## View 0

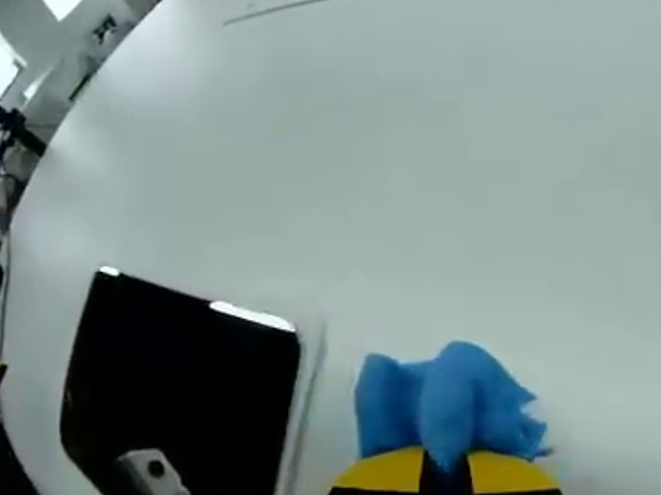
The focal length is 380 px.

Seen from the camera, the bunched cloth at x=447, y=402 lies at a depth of 104 millimetres.
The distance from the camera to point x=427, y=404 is 107 millimetres.
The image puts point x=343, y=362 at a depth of 172 millimetres.
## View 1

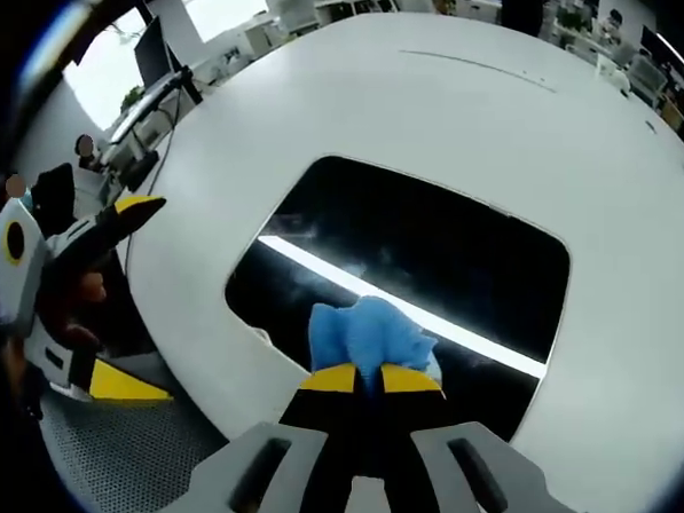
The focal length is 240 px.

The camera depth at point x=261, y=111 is 309 millimetres.
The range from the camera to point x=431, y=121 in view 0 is 216 millimetres.
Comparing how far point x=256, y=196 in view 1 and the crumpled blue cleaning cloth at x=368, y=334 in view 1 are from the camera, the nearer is the crumpled blue cleaning cloth at x=368, y=334 in view 1.
